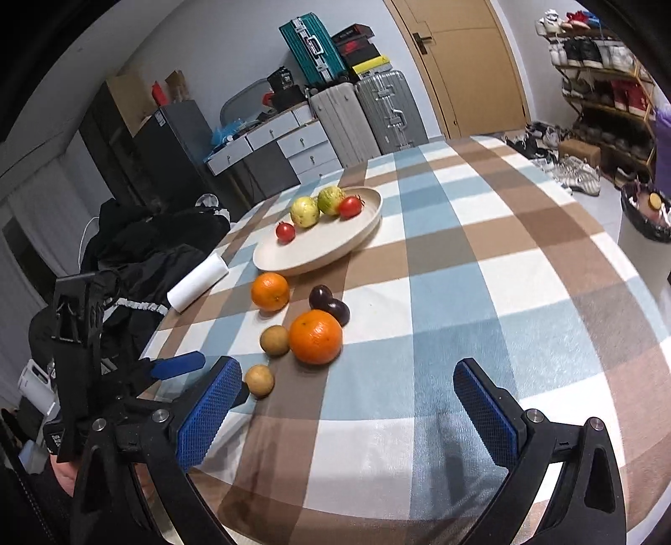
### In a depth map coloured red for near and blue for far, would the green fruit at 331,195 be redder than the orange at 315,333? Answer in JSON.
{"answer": "no"}

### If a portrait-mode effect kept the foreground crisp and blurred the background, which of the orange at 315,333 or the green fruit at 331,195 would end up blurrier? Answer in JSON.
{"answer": "the green fruit"}

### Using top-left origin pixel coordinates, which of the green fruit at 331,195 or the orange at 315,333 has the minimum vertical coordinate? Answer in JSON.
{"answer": "the green fruit"}

